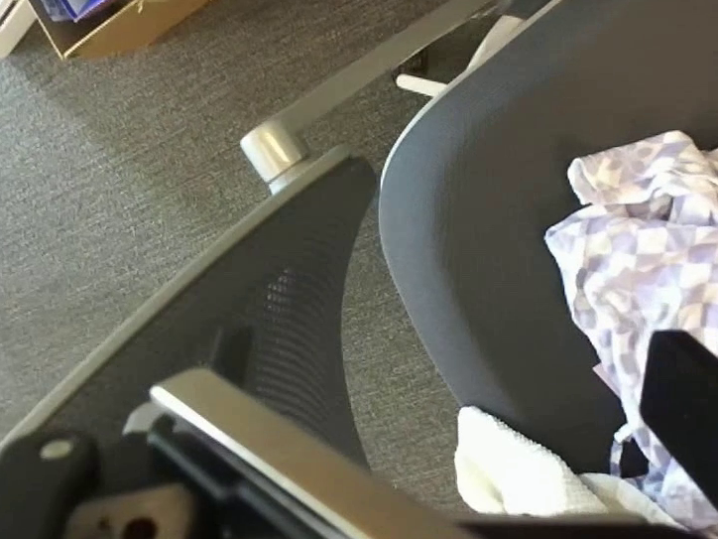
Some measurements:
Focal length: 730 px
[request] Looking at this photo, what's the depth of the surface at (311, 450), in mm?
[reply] 99 millimeters
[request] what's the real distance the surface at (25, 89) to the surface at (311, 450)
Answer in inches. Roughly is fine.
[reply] 56 inches
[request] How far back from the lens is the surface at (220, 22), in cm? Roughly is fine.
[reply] 121 centimeters
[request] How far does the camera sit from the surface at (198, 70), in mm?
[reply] 1252 millimeters
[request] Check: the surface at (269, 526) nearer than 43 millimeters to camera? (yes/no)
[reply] no
